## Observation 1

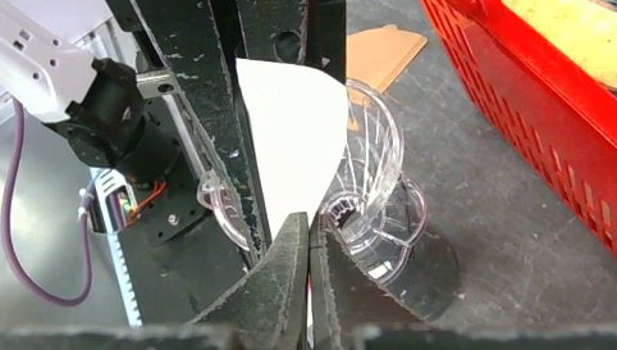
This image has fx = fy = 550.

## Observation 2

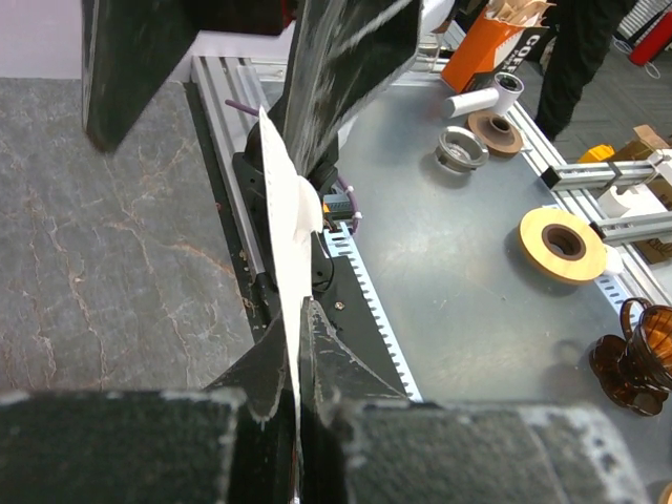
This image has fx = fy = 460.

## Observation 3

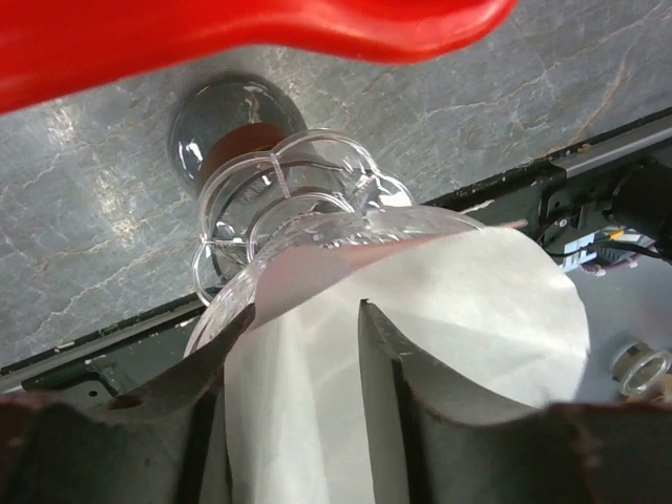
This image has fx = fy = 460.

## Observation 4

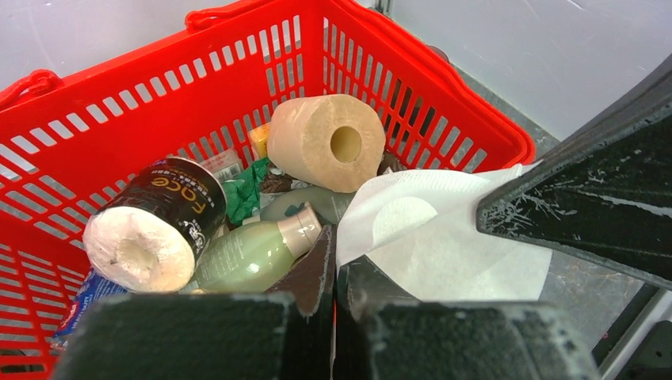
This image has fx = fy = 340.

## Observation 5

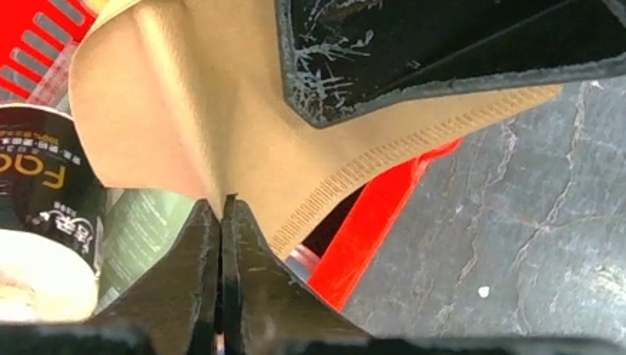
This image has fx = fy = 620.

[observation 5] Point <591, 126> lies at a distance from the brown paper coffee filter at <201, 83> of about 361mm.
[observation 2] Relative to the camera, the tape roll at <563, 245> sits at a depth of 643mm.
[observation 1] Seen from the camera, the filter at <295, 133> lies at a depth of 153mm.
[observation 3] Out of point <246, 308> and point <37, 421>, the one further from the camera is point <246, 308>.
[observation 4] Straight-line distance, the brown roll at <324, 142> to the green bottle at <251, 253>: 143mm.
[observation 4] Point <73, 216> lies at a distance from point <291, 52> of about 329mm.
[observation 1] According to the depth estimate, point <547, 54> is 224mm from the camera.
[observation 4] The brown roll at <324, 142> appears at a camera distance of 370mm.
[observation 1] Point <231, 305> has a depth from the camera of 86mm.
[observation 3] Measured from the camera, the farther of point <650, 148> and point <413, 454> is point <650, 148>.
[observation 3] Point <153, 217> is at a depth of 301mm.
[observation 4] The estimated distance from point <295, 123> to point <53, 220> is 302mm.
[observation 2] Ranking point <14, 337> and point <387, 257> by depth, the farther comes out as point <387, 257>.
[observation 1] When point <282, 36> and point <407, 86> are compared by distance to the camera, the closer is point <282, 36>.
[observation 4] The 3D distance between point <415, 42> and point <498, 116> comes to 112mm.
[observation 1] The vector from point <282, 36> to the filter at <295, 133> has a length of 27mm.
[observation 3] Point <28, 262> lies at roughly 284mm from the camera.
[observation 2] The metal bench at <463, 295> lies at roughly 557mm from the camera.
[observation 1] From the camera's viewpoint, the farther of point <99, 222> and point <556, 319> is point <99, 222>.
